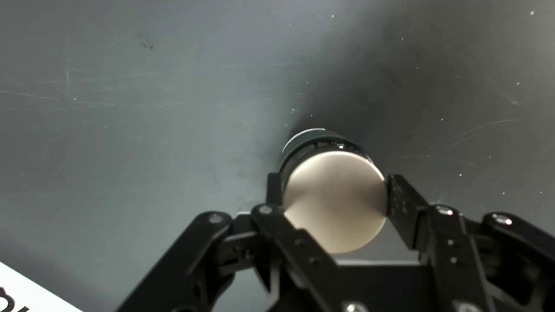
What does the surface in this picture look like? It is a dark grey, smooth surface with some scratches and small light specks.
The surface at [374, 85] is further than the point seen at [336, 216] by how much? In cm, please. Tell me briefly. 12.4 cm more distance.
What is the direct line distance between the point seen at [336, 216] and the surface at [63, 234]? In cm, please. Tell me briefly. 30.3 cm
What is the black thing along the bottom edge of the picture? A robotic gripper
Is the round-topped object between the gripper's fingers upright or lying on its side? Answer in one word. Upright
